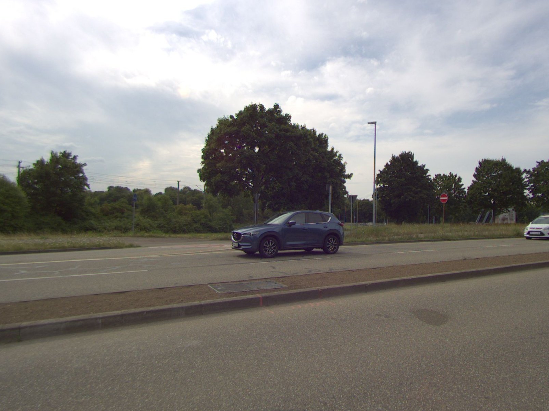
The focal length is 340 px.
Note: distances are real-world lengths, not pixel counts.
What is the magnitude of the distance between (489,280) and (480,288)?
1.03 m

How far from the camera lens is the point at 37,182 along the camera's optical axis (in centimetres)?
4566

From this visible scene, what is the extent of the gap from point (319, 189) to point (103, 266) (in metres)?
36.9

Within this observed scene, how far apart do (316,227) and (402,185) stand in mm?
56007

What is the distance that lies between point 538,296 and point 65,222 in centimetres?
5346

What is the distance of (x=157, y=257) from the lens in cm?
1209

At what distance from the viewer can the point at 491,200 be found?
67.3m

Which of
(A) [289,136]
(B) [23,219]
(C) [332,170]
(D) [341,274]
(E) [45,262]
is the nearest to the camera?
(D) [341,274]

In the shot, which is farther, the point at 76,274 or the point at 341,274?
the point at 76,274

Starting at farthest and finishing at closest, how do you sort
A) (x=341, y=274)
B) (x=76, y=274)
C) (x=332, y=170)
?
(x=332, y=170) → (x=76, y=274) → (x=341, y=274)

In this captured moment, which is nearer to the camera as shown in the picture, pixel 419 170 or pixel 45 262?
pixel 45 262

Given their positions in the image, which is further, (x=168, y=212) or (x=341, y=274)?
(x=168, y=212)

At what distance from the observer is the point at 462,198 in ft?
248

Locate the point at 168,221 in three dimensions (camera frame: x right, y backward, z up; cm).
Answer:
(-2001, -6466, -291)

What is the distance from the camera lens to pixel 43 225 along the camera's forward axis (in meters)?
45.2

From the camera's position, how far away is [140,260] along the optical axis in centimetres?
1105

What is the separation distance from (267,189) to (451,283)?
29.1 meters

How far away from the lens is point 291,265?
9.57 m

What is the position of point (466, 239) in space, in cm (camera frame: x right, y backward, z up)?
(1105, -1900, -190)

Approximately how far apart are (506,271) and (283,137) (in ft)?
74.5

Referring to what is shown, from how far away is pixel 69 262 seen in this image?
10.7m

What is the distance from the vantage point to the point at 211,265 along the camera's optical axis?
988 cm

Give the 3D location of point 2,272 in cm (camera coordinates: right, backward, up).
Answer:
(-685, -877, -163)
